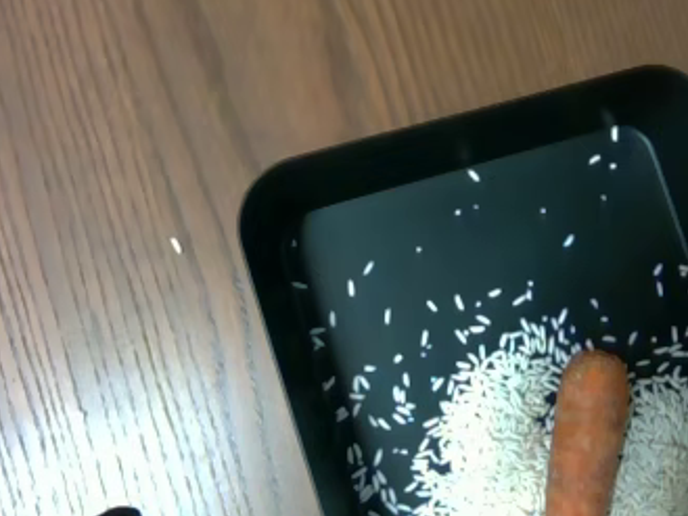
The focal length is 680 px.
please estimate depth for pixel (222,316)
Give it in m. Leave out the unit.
0.283
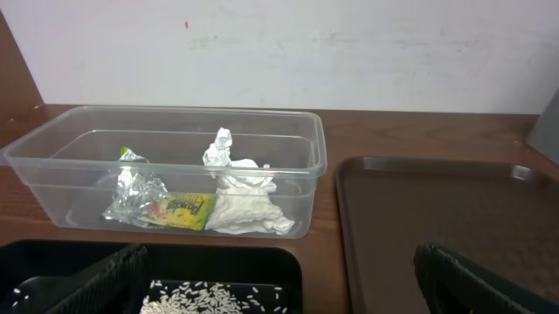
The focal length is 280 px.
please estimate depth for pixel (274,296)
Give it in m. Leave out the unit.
0.254
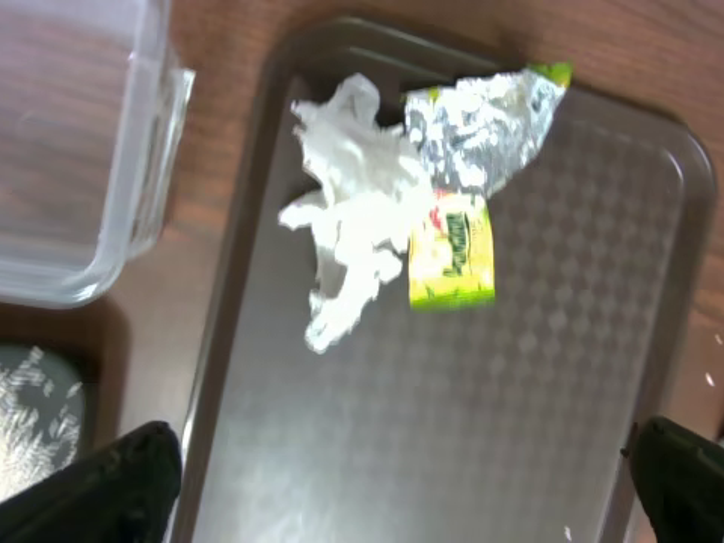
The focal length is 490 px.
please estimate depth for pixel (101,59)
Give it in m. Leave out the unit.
0.268
